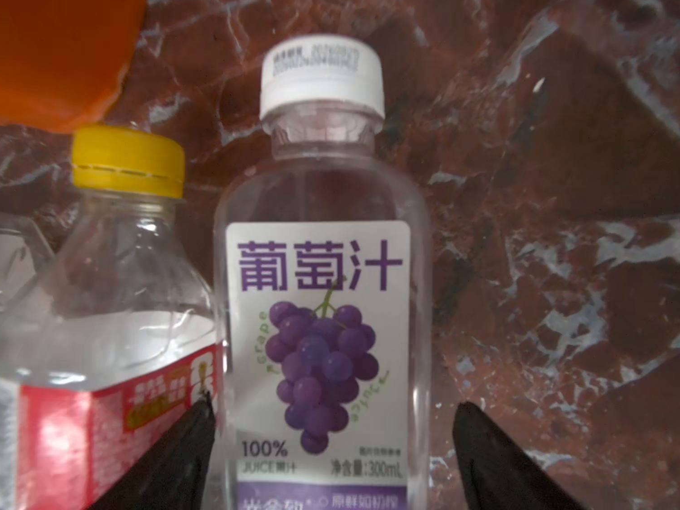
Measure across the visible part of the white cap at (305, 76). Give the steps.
Real size ≈ 3.6 cm
Edges: (261, 77), (381, 75)
Size in pixels = √((381 - 261)² + (77 - 75)²) = 120 px
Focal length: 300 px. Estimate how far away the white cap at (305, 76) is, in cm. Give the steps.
Distance from the camera = focal length · real size / size in pixels = 300 · 3.6 / 120 = 9.0 cm
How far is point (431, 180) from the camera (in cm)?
12.5
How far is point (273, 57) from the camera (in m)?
0.09
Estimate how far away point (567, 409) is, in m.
0.13
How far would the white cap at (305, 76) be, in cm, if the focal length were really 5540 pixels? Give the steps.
Distance from the camera = focal length · real size / size in pixels = 5540 · 3.6 / 120 = 166.2 cm
